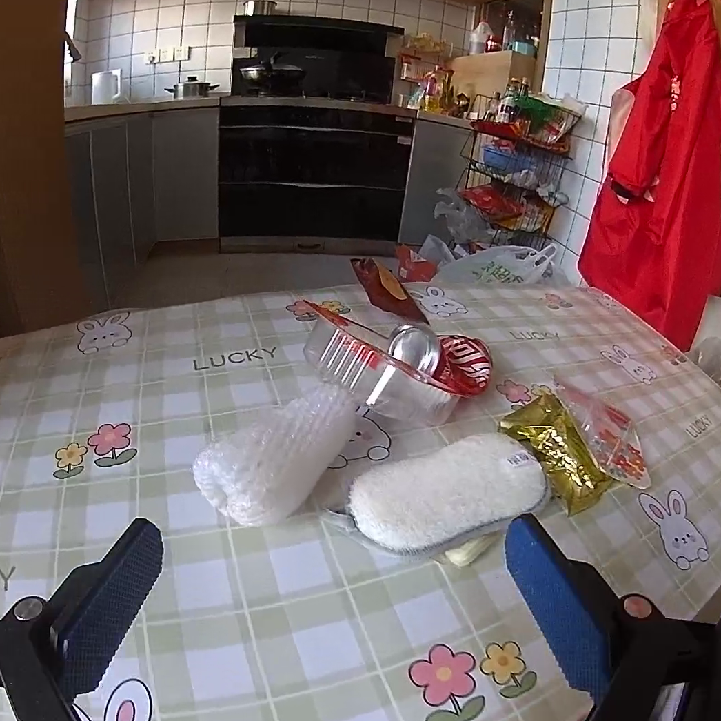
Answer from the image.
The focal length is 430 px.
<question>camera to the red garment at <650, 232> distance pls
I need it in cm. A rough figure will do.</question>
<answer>About 71 centimetres from the camera.</answer>
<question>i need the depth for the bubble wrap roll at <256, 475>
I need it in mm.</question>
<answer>Estimated at 243 millimetres.</answer>
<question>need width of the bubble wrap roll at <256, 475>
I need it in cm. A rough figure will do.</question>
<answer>It's about 6 centimetres across.</answer>
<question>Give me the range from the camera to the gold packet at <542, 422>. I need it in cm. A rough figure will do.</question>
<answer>Looks like 36 centimetres.</answer>
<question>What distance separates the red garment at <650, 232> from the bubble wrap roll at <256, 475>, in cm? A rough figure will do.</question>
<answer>It comes to 99 centimetres.</answer>
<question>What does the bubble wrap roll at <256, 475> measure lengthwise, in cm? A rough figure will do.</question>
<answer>About 12 centimetres.</answer>
